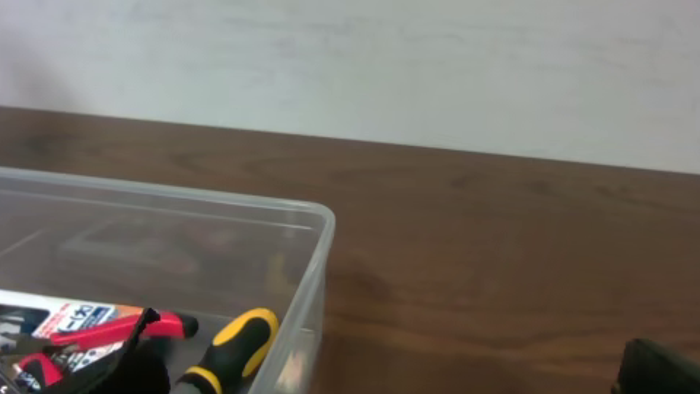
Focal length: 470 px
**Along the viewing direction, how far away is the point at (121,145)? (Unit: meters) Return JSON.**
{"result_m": 0.60}

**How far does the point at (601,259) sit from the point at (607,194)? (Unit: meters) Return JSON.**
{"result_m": 0.13}

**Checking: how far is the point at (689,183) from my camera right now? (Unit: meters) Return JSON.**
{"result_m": 0.53}

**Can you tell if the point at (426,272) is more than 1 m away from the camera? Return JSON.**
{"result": false}

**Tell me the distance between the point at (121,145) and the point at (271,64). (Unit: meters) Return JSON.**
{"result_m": 0.21}

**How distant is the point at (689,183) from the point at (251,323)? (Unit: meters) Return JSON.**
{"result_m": 0.53}

